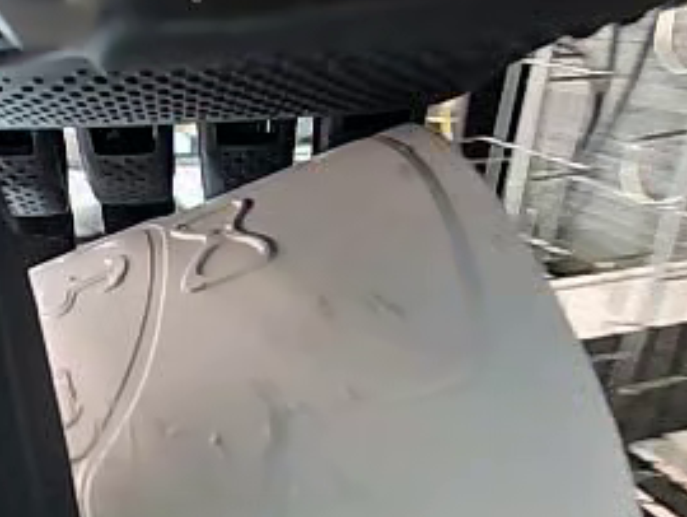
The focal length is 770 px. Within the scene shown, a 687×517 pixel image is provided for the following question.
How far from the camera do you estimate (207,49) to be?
64 millimetres

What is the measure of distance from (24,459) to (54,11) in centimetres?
3.4

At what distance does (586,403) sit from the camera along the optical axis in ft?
0.289

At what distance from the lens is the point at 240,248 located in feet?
0.311

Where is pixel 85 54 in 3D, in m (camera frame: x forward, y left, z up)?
(0.060, 0.021, 0.016)

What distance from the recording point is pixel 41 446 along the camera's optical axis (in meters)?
0.059

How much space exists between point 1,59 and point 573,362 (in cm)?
6.7

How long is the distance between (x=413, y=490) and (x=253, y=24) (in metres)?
0.050

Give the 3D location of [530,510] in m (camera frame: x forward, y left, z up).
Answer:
(0.086, -0.020, -0.027)

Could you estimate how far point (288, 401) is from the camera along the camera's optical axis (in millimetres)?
83

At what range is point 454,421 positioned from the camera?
3.34 inches

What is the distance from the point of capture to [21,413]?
0.184 feet

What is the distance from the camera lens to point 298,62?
0.086 meters

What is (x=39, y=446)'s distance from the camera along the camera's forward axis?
0.058 meters

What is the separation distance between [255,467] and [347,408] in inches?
0.46

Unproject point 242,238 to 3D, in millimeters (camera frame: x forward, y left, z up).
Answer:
(95, 12, 3)
